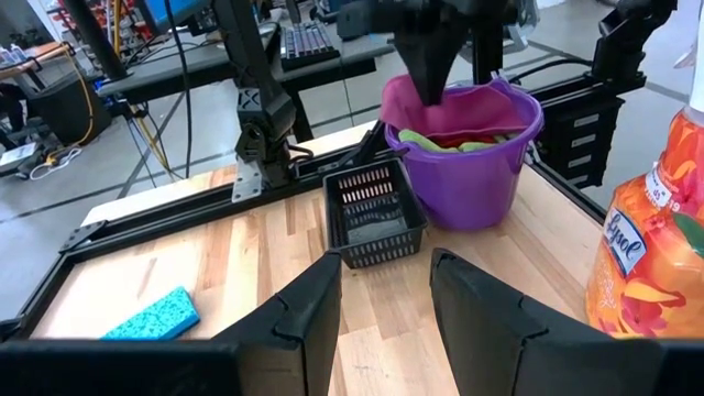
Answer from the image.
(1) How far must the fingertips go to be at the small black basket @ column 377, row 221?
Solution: I'd put it at 37.9 cm.
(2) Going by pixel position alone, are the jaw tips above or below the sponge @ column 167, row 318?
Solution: In the image, the jaw tips are above the sponge @ column 167, row 318.
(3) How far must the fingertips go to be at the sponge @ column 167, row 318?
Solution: I'd put it at 40.1 cm.
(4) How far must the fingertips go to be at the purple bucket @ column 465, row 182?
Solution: I'd put it at 27.8 cm.
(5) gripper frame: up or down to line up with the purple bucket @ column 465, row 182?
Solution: The gripper should go down.
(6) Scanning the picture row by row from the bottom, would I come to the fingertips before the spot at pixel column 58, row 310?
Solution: No.
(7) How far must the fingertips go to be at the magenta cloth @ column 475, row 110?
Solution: I'd put it at 36.4 cm.
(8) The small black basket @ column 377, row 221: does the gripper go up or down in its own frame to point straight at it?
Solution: The gripper should go down.
